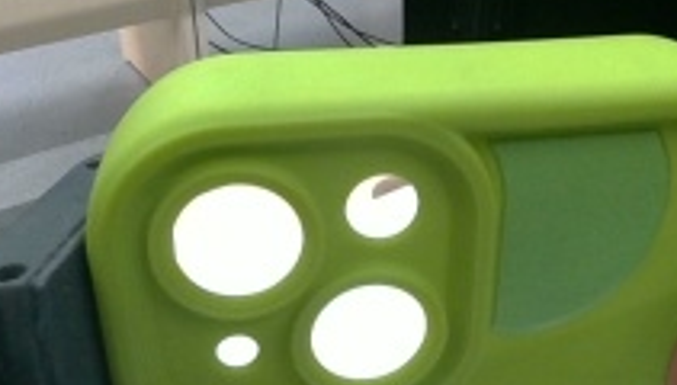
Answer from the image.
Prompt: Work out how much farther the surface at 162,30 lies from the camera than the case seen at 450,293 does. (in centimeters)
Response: Around 171.2 cm

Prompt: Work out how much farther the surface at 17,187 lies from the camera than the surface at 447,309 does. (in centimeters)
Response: Around 161.1 cm

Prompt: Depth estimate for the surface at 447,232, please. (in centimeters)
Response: Around 7.9 cm

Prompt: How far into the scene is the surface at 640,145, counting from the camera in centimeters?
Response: Around 7.7 cm

